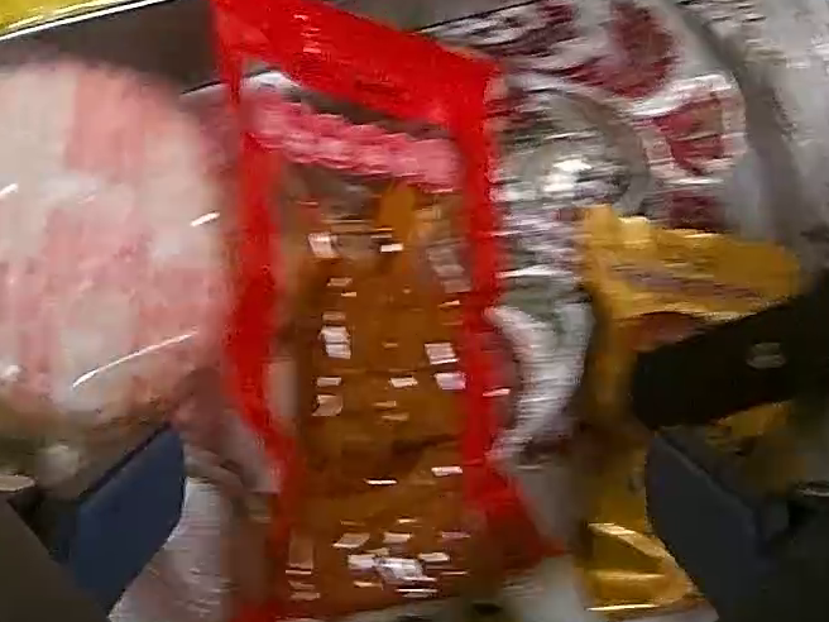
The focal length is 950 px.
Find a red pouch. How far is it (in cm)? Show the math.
Position in the image: (363, 362)
Endpoints: (367, 20), (391, 607)
Apparent size = √((391 - 367)² + (607 - 20)²) = 587 px
Real size ≈ 11.4 cm
Distance = focal length × real size / apparent size = 950 × 11.4 / 587 = 18.4 cm
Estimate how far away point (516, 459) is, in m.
0.194
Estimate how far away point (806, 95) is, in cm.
28.2
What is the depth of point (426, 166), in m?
0.190
